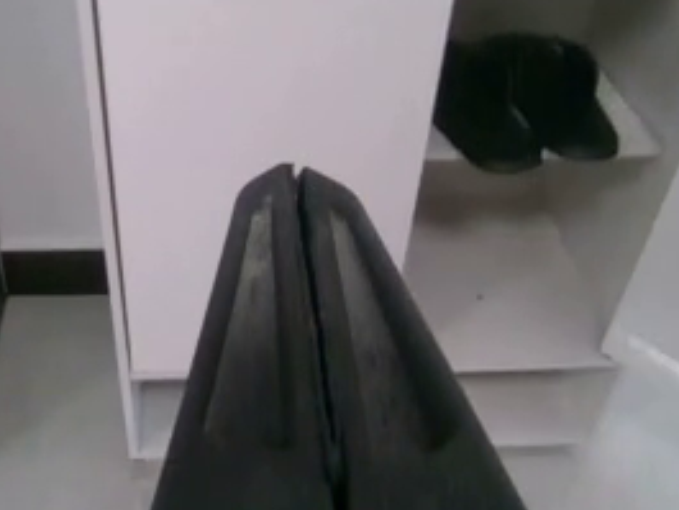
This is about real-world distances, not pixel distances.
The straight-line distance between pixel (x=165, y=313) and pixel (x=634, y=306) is 42.6 cm.
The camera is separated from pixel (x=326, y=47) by 57.9 cm.
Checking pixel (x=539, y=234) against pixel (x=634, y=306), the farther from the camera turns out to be pixel (x=539, y=234).
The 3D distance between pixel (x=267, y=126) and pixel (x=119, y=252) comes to 16.6 cm.
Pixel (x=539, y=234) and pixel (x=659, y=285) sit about 20.9 cm from each other.
